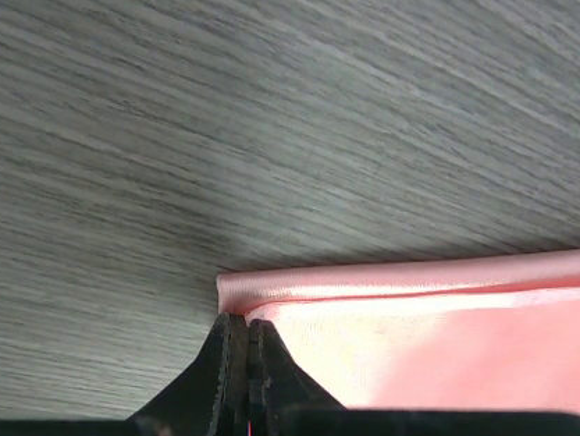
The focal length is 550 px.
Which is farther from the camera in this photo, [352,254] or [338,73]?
[352,254]

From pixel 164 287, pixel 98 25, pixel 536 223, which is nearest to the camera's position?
pixel 98 25

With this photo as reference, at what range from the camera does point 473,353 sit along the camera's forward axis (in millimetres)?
189

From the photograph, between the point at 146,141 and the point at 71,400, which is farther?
the point at 71,400

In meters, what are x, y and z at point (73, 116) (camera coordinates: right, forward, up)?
(-0.046, 0.116, 0.022)

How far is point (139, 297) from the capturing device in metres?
0.143

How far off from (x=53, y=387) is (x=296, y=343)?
0.238 feet

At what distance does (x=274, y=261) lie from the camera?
0.491 feet

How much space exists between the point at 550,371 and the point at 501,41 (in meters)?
0.131

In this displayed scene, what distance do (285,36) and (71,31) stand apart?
4.4cm

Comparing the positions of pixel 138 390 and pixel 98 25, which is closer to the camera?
pixel 98 25

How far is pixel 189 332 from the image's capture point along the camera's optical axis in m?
0.154

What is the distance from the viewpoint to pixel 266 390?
0.293 ft

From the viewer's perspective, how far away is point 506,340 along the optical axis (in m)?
0.190

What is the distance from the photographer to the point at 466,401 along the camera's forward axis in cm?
20.4

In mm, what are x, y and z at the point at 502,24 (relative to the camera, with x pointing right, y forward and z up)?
(50, 134, 45)

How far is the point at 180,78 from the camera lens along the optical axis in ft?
0.389

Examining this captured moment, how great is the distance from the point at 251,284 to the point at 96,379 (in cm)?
5.4

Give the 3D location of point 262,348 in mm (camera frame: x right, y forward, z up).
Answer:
(-6, 113, -28)

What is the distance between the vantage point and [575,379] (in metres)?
0.214

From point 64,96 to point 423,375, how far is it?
0.475 feet

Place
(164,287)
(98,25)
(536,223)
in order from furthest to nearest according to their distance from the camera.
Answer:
(536,223) → (164,287) → (98,25)

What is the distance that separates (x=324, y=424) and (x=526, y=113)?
0.136 m
